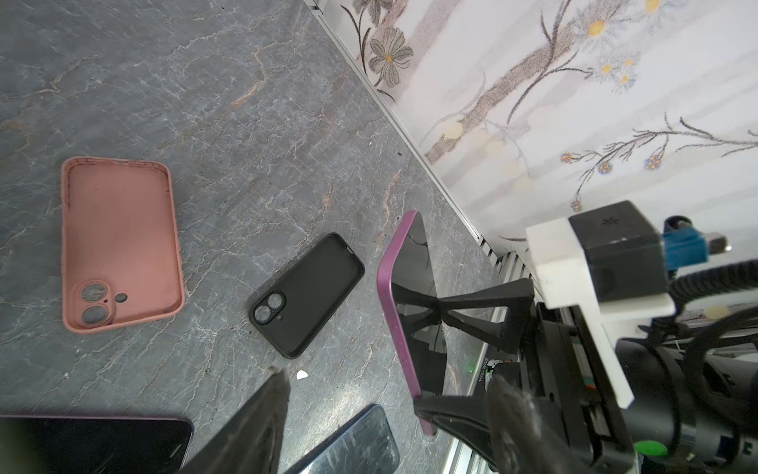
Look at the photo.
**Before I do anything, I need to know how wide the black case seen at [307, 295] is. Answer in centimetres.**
7.7

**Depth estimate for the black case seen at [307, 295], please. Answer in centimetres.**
32.6

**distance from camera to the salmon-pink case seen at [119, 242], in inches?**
9.5

